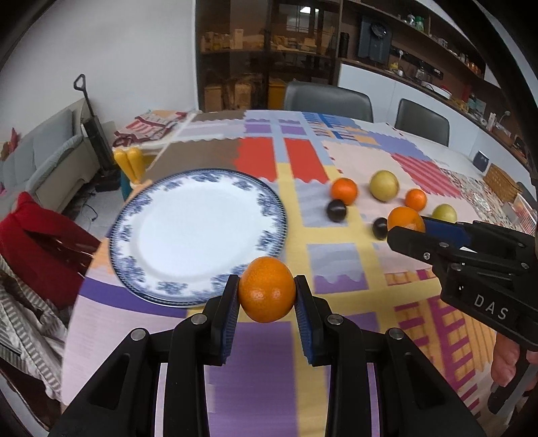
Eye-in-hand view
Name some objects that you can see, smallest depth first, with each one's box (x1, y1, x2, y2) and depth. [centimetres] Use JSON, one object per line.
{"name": "blue and white plate", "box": [110, 169, 287, 307], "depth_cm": 21.8}
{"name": "dark round fruit", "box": [372, 217, 388, 240], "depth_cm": 22.7}
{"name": "dark round fruit", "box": [326, 199, 347, 223], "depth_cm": 24.3}
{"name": "yellow-green round fruit", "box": [369, 170, 400, 202], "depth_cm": 26.8}
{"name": "striped cloth", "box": [391, 154, 462, 198], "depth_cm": 39.2}
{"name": "gray chair", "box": [284, 81, 373, 122], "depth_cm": 62.5}
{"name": "gray chair", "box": [395, 99, 450, 147], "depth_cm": 72.7}
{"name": "striped cloth", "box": [113, 111, 187, 148], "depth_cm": 110.7}
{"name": "black vacuum cleaner", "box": [74, 74, 120, 192], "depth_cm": 144.2}

